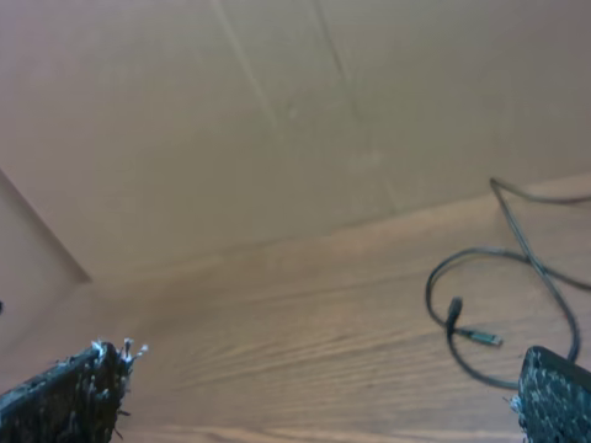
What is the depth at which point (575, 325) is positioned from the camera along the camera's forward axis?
14.01 inches

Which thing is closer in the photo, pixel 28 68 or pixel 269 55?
pixel 269 55

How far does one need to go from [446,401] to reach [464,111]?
15.08 inches

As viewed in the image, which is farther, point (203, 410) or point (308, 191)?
point (308, 191)

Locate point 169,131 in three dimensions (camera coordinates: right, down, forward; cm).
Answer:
(-22.1, -16.1, 72.5)

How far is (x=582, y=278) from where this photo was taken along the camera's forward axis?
0.394 metres

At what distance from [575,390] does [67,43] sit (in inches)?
32.56

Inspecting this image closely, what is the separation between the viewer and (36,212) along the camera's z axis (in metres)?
0.981

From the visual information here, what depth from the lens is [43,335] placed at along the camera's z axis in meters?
0.919

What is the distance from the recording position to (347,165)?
0.648m

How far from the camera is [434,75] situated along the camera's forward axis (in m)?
0.530

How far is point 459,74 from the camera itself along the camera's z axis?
1.701ft

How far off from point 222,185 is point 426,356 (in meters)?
0.488

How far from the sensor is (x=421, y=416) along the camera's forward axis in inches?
14.17

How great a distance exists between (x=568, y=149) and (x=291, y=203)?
442mm

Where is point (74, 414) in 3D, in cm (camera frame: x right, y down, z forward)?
(-4.2, 3.7, 8.0)

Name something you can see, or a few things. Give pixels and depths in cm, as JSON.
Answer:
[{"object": "plain brown wall", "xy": [246, 112], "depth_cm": 65.6}, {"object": "desk", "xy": [308, 332], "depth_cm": 52.6}]
